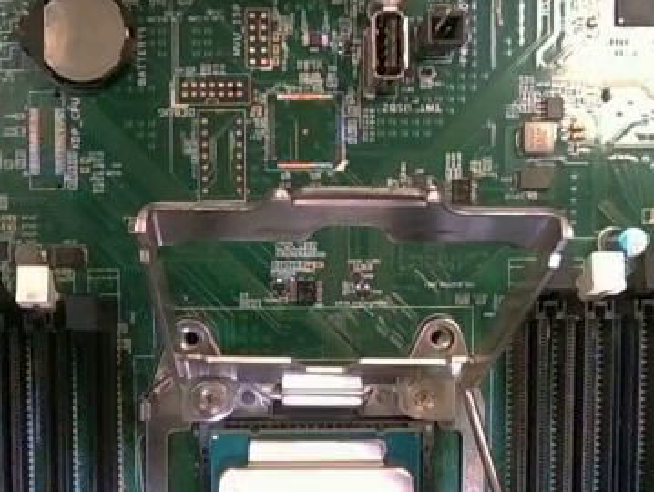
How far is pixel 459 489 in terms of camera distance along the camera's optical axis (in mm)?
161

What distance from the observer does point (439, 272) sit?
0.164m

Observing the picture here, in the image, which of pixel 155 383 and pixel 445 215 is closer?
pixel 445 215

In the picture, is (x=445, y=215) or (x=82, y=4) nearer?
(x=445, y=215)

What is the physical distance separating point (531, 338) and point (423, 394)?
27 millimetres

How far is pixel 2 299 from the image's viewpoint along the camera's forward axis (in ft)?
0.455

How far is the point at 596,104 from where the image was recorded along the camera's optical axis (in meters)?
0.168

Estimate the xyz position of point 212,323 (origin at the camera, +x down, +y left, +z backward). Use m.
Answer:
(0.017, 0.026, -0.160)

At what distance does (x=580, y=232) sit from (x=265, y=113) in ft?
0.248

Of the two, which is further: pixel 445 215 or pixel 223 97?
pixel 223 97

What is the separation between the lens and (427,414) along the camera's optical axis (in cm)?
15.7

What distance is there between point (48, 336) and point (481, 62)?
4.46 inches

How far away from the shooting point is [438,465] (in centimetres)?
16.0

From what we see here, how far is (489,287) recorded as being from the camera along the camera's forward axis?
165 millimetres

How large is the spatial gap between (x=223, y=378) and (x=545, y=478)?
7.6cm

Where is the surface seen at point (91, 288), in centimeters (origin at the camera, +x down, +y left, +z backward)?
(1.0, 5.3, -15.8)

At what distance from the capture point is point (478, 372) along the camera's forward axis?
0.533ft
